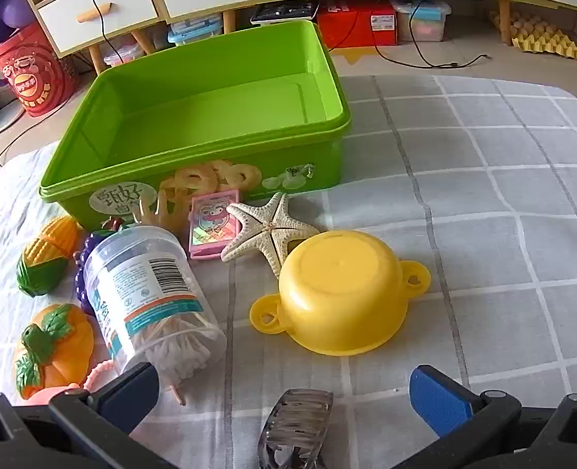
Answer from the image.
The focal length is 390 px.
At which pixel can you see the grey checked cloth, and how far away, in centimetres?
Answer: (x=514, y=207), 26.2 cm
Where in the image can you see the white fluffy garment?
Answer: not in view
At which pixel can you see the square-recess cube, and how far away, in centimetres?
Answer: not in this picture
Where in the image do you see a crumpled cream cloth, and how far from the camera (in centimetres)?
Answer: no crumpled cream cloth in this image
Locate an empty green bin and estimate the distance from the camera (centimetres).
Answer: (x=204, y=108), 39.6 cm
